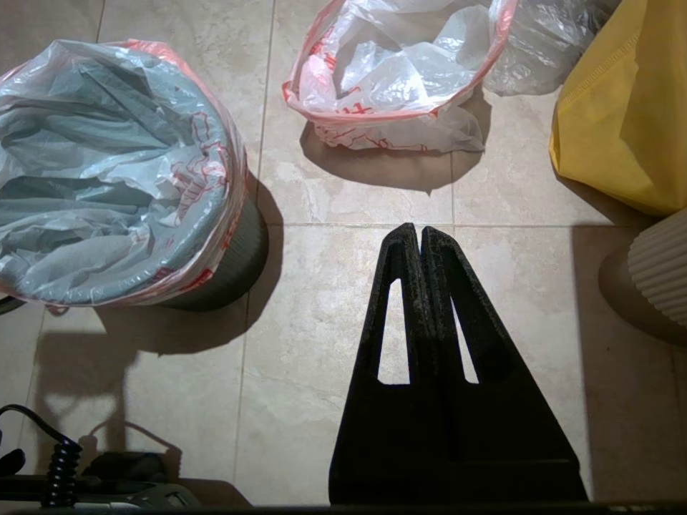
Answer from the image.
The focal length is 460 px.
### Not the pixel distance, the real one: how far is the bin near column 237, row 265 from the spot at pixel column 637, row 44 in mm?
554 millimetres

### Could you figure out which of the bin near column 237, row 265 and the spot at pixel column 269, row 192 is farther away?
The spot at pixel column 269, row 192

### Which is the more distant of the spot at pixel column 670, row 157 and the spot at pixel column 418, row 154?
The spot at pixel column 418, row 154

### What depth does the camera see the spot at pixel column 637, row 44 at in mm?
505 millimetres

